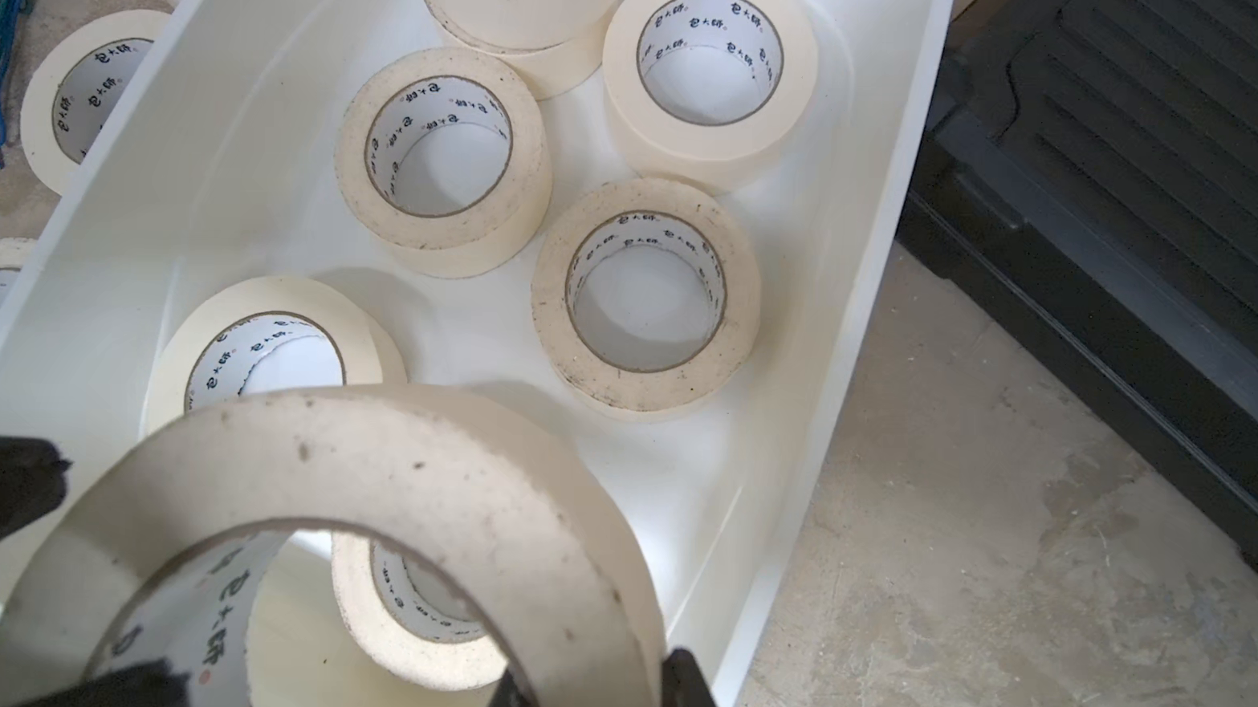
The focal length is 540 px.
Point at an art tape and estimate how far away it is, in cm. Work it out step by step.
Location: (83, 74)
Edges: (30, 164), (121, 11)
Span in pixels = √((121 - 30)² + (164 - 11)²) = 178 px
True span ≈ 9.8 cm
Distance = focal length × true span / span in pixels = 540 × 9.8 / 178 = 29.7 cm
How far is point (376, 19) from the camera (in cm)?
33.7
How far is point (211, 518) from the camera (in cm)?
8.3
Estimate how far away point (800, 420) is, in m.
0.214
